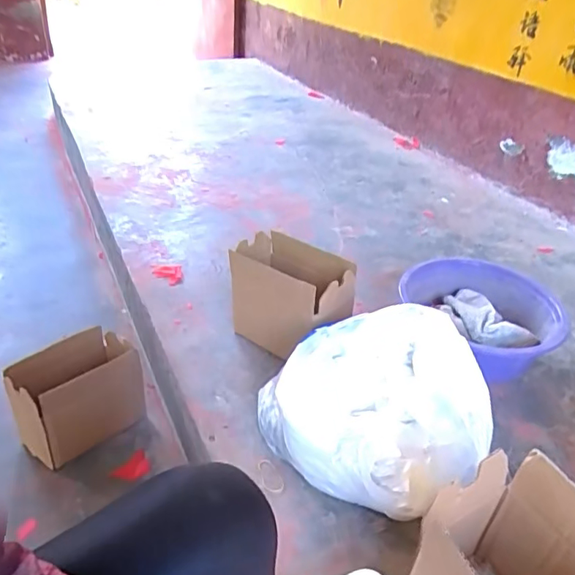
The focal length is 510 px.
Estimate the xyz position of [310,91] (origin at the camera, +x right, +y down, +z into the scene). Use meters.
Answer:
(0.107, -0.910, 2.382)

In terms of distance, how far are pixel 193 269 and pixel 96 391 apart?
365 millimetres

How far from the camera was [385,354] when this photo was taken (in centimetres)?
76.7

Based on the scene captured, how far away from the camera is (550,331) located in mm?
913

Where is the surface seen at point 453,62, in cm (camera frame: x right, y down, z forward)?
(50.5, -68.2, 156.0)

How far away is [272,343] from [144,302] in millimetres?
330

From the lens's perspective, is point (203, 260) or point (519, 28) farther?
point (519, 28)

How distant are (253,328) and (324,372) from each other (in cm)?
23.9

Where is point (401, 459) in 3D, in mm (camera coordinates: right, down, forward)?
(137, 207, 619)

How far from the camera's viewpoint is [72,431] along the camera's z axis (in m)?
0.936

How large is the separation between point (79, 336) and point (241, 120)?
140.6 cm

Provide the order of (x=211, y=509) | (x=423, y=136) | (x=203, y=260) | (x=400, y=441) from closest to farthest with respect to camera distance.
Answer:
(x=211, y=509)
(x=400, y=441)
(x=203, y=260)
(x=423, y=136)

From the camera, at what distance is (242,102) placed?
2331mm

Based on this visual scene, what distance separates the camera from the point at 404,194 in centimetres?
159.0

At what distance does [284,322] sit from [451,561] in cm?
50.1

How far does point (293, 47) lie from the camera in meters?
2.316

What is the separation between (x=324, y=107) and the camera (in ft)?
7.206

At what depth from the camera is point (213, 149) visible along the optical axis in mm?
1884

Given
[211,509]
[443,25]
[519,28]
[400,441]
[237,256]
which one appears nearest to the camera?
[211,509]

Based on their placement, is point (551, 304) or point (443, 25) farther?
point (443, 25)

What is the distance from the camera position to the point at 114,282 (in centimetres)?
145.2

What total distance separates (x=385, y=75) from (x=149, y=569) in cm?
187.8

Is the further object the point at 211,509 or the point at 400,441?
the point at 400,441
